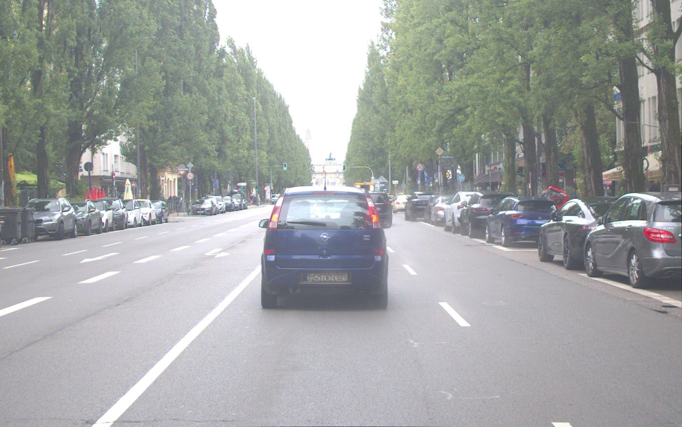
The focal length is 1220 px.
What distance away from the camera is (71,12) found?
232 feet

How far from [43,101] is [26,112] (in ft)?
25.5

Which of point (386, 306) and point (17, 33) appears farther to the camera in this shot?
point (17, 33)

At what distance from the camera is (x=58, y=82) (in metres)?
61.3

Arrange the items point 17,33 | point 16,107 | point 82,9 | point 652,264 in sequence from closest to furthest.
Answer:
point 652,264
point 16,107
point 17,33
point 82,9

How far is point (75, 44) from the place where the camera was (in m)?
67.4

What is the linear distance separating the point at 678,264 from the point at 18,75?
1634 inches

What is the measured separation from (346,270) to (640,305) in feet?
14.7

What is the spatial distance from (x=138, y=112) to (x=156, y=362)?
70195mm

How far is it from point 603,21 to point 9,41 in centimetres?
2965

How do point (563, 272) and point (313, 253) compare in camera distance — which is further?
point (563, 272)

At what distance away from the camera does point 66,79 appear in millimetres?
61547

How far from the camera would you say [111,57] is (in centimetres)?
7590

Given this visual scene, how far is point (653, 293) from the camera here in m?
18.8

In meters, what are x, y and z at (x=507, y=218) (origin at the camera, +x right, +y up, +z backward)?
(4.99, -0.27, -36.00)

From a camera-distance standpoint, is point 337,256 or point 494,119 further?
point 494,119

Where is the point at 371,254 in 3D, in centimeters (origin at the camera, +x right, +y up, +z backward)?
(40, -55, -1501)

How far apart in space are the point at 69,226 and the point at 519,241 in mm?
20322

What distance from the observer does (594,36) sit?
37.6 m

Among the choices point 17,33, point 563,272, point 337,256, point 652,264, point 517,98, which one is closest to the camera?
point 337,256

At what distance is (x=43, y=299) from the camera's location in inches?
715

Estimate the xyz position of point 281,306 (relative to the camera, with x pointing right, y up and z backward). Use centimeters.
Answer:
(-72, -122, -1534)

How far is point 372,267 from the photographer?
15044mm
